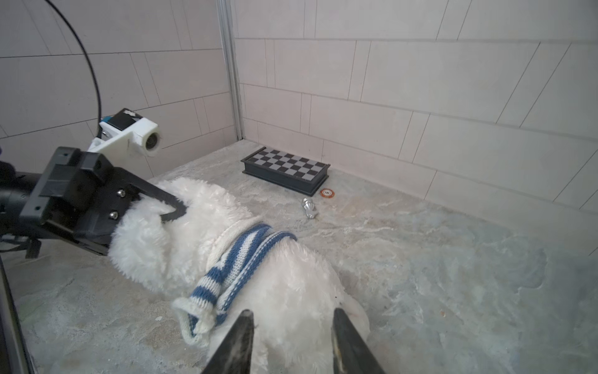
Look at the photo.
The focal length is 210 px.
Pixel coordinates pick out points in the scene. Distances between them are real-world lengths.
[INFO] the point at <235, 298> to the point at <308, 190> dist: 16.9 inches.
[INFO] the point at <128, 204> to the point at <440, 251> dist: 20.8 inches.
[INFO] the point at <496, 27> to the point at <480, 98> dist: 4.4 inches.
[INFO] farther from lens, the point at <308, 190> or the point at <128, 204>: The point at <308, 190>.
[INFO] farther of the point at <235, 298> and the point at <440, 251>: The point at <440, 251>.
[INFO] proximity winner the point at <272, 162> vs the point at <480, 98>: The point at <480, 98>.
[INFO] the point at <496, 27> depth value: 15.4 inches.
